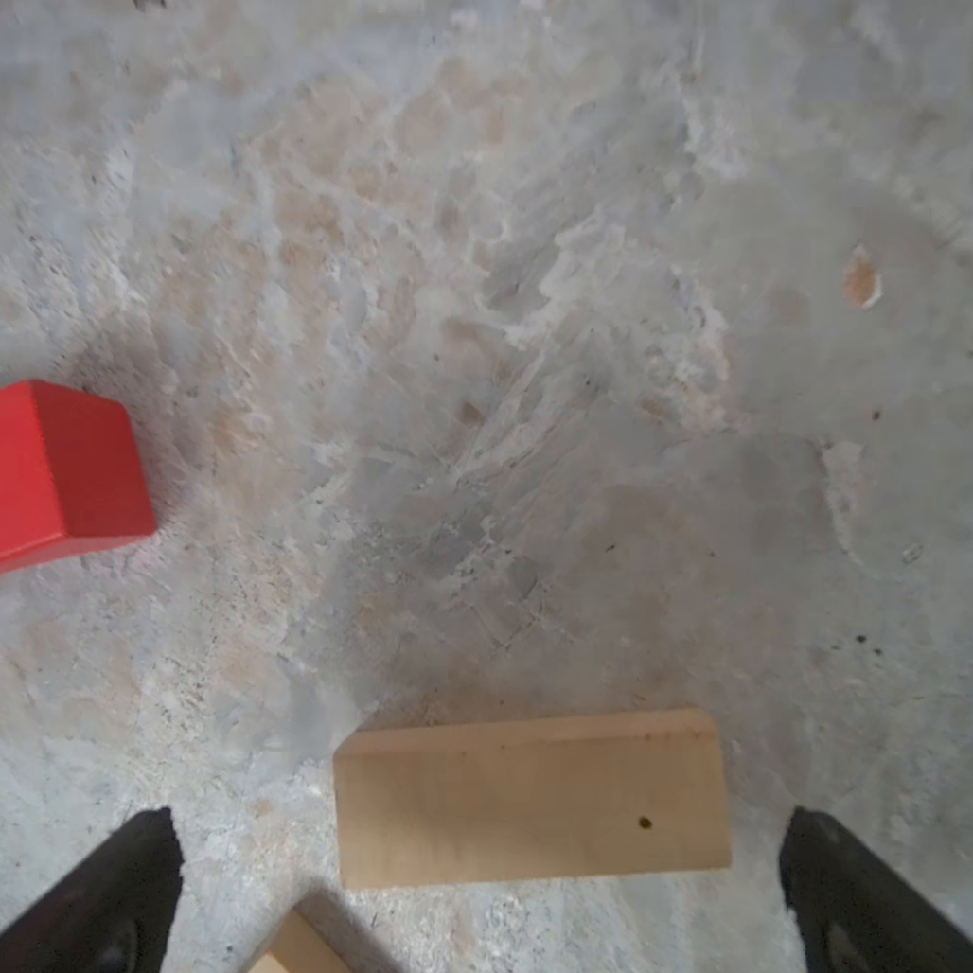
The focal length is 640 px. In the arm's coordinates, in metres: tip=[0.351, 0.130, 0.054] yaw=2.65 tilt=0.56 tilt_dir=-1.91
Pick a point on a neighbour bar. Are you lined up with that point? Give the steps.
Neighbour bar: at (288, 969)
Where the gripper would land: (482, 779)
Gap right in the image ≈ -0.039 m
Gap up in the image ≈ -0.037 m
Image right, in the arm's axes = (cos(yaw), sin(yaw)) = (cos(2.65), sin(2.65)) = (-0.882, 0.472)
Image up, in the arm's axes = (-sin(yaw), cos(yaw)) = (-0.472, -0.882)
Move = gap right × image right + gap up × image up = -0.039 × (-0.882, 0.472) + (-0.037) × (-0.472, -0.882) = (0.052, 0.014) m
Goal = tip + move = (0.351, 0.130) + (0.052, 0.014) = (0.403, 0.144) m
Distance to move = √(0.052² + 0.014²) = 0.054 m
Lined up (within 0.02 m)? 0.054 ≥ 0.02, so no
